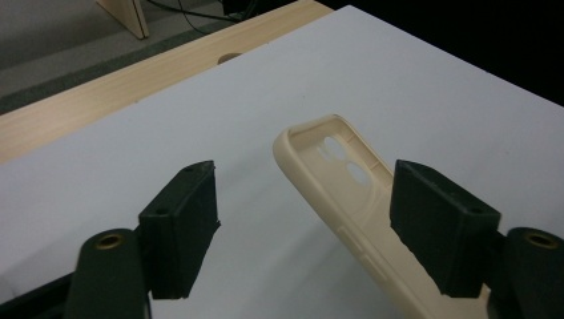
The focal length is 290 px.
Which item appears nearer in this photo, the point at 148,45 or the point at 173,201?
the point at 173,201

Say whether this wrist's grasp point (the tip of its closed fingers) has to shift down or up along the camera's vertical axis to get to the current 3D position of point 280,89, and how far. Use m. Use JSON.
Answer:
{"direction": "up", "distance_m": 0.093}

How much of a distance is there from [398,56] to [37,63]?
165.4 cm

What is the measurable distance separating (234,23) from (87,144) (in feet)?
5.179

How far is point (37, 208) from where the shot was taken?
0.239 metres

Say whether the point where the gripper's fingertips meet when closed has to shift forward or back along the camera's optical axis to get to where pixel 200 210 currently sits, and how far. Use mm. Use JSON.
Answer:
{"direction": "back", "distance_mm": 29}

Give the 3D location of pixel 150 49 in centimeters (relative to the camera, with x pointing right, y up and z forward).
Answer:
(-67.8, 57.0, 148.8)

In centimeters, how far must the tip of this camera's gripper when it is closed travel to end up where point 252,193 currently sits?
15.8

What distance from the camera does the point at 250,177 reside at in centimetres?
27.6

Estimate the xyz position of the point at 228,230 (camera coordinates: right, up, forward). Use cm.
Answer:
(-4.5, -6.0, 24.2)

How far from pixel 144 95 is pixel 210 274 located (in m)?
0.250

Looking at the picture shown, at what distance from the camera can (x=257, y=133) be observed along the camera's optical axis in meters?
0.309

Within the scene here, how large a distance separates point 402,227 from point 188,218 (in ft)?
0.232

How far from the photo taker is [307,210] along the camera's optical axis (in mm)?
259

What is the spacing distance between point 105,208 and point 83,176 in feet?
0.145

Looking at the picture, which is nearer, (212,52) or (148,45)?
(212,52)

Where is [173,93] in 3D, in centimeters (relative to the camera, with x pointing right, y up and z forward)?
(-12.6, 7.7, 33.7)

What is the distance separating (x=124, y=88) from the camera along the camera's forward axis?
365 millimetres

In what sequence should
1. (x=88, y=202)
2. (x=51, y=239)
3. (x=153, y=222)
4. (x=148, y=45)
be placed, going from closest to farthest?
(x=153, y=222) < (x=51, y=239) < (x=88, y=202) < (x=148, y=45)

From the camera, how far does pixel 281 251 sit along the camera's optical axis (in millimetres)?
235

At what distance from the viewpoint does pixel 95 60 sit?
4.600ft

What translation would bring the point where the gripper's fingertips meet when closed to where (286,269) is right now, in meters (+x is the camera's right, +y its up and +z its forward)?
(-0.006, -0.079, 0.113)

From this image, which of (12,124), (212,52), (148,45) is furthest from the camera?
(148,45)

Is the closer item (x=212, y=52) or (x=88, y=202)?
(x=88, y=202)

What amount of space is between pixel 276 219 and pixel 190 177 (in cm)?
17.2

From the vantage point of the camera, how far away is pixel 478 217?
68 mm

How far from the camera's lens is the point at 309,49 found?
1.339 feet
